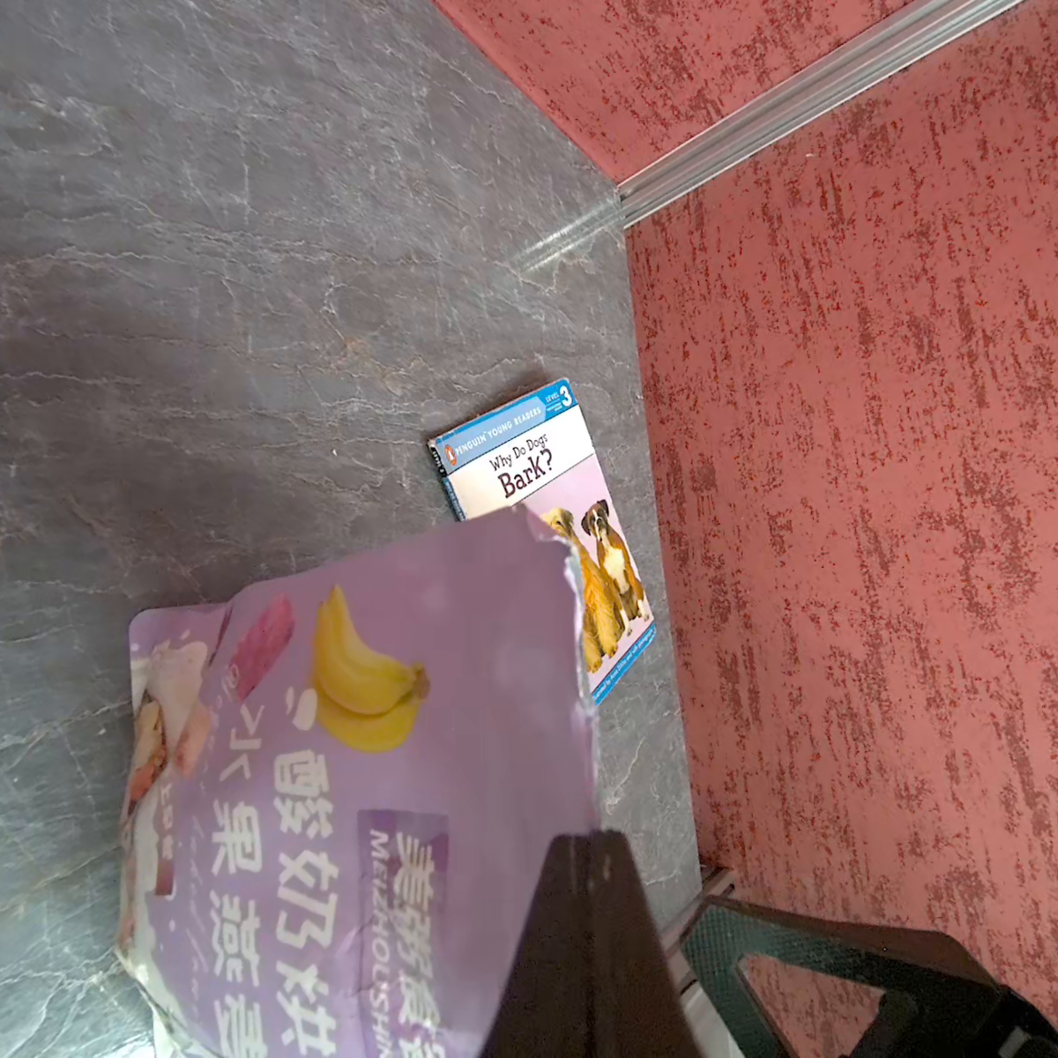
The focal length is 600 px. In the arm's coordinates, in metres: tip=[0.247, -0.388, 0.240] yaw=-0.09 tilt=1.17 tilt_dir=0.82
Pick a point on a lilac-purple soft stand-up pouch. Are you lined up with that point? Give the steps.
Lilac-purple soft stand-up pouch: at (362, 758)
Where the gripper would land if lowered vertically: (180, 814)
Gap right in the image ≈ -0.008 m, ignoring height (the point only appears right of the landing spot because of the viewpoint)
Gap up in the image ≈ 0.014 m
Image right, in the arm's axes = (cos(yaw), sin(yaw)) = (cos(-0.09), sin(-0.09)) = (0.996, -0.090)
Image up, in the arm's axes = (-sin(yaw), cos(yaw)) = (0.090, 0.996)
Move = gap right × image right + gap up × image up = -0.008 × (0.996, -0.090) + 0.014 × (0.090, 0.996) = (-0.007, 0.015) m
New position = tip + move = (0.247, -0.388) + (-0.007, 0.015) = (0.240, -0.373) m
Distance to move = √((-0.007)² + 0.015²) = 0.017 m
Lined up (within 0.02 m)? 0.017 < 0.02, so yes
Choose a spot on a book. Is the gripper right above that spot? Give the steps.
Book: at (521, 457)
Where the gripper would land if lowered vertically: (180, 814)
Gap right in the image ≈ 0.211 m
Gap up in the image ≈ 0.209 m
Image right, in the arm's axes = (cos(yaw), sin(yaw)) = (cos(-0.09), sin(-0.09)) = (0.996, -0.090)
Image up, in the arm's axes = (-sin(yaw), cos(yaw)) = (0.090, 0.996)
Move = gap right × image right + gap up × image up = 0.211 × (0.996, -0.090) + 0.209 × (0.090, 0.996) = (0.229, 0.189) m
New position = tip + move = (0.247, -0.388) + (0.229, 0.189) = (0.476, -0.199) m
Distance to move = √(0.229² + 0.189²) = 0.297 m
Lined up (within 0.02 m)? 0.297 ≥ 0.02, so no
